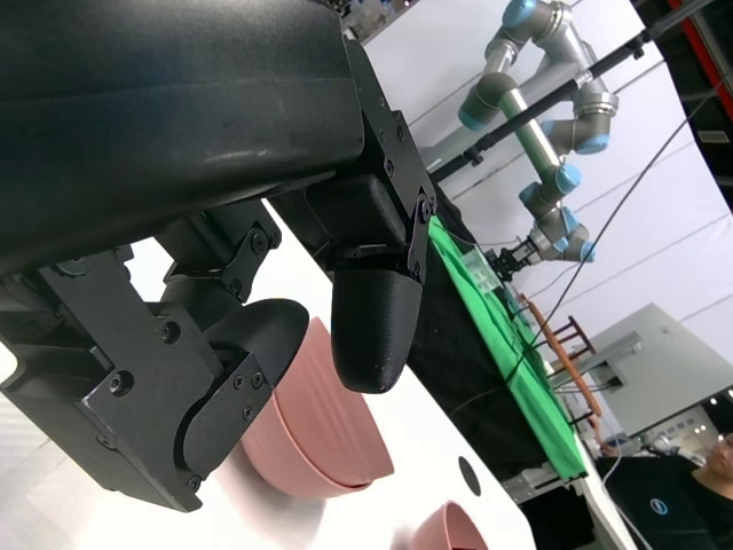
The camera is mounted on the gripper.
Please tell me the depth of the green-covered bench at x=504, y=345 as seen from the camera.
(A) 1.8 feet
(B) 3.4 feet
B
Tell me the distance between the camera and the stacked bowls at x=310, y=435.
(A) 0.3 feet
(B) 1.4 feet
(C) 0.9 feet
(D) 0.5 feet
C
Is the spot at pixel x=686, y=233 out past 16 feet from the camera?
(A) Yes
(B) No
B
